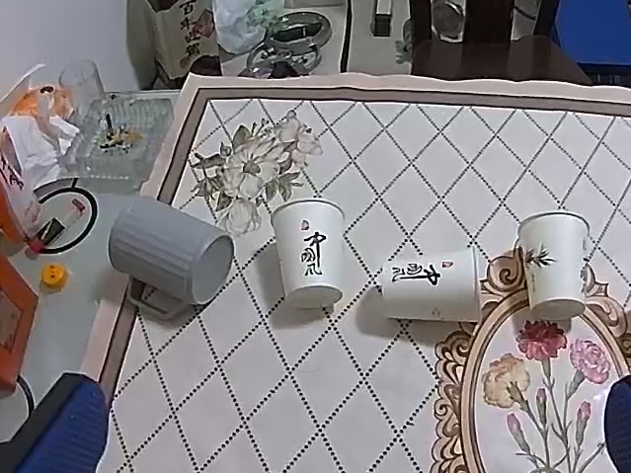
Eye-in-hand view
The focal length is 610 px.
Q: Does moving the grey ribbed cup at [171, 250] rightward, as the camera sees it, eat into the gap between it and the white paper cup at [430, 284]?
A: Yes
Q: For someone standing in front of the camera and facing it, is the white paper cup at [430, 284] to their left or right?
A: Left
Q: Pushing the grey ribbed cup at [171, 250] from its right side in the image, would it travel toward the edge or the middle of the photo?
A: The edge
